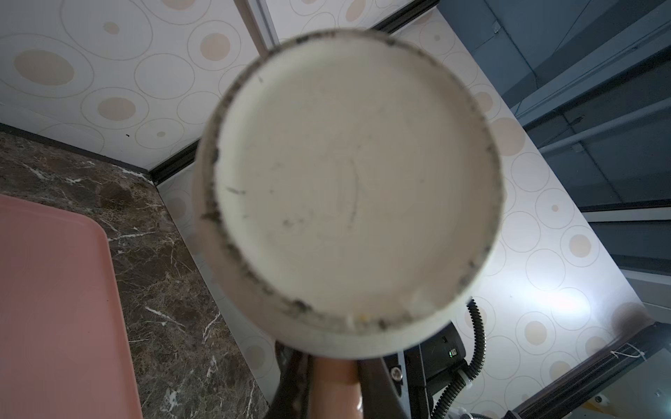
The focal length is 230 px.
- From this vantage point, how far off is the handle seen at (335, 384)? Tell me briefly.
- I'd say 6.5 centimeters.
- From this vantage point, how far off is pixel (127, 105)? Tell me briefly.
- I'd say 46.2 centimeters.
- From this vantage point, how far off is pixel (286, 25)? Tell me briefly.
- I'd say 50.5 centimeters.
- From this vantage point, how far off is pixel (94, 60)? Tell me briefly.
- I'd say 37.1 centimeters.
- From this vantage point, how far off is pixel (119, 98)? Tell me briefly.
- I'd say 44.3 centimeters.
